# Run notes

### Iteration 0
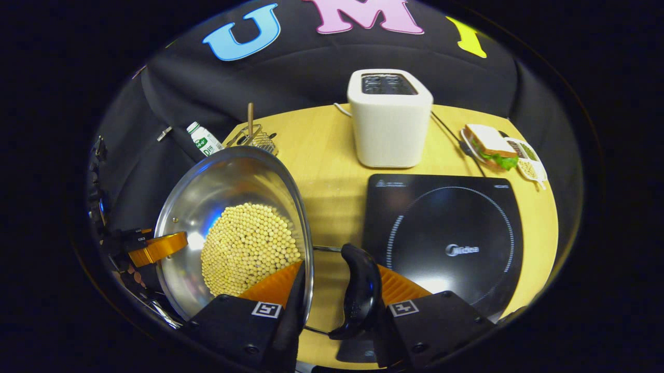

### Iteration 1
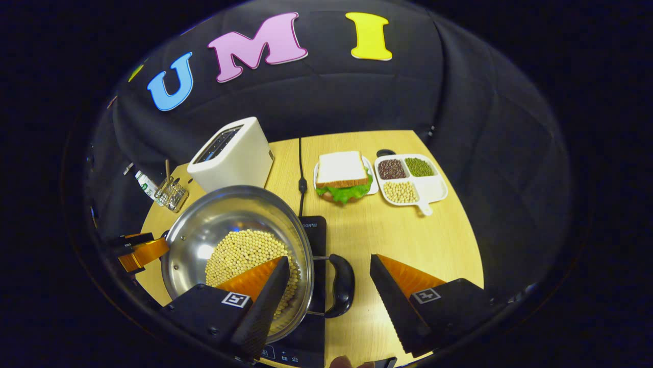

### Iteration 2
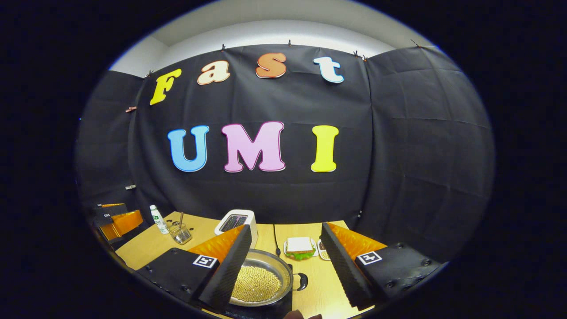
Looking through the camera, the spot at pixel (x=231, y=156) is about eighty-three centimetres away.
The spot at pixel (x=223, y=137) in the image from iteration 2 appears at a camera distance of eighty-one centimetres.
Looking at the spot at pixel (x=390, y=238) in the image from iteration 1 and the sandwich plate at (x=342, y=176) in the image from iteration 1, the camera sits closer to the spot at pixel (x=390, y=238) in the image from iteration 1.
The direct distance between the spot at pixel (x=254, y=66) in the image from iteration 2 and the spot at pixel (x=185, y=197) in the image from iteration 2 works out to one hundred nineteen centimetres.
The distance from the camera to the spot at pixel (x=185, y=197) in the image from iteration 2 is eighty-one centimetres.
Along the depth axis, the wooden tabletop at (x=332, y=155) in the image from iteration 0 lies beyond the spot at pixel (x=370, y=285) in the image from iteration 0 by thirty centimetres.
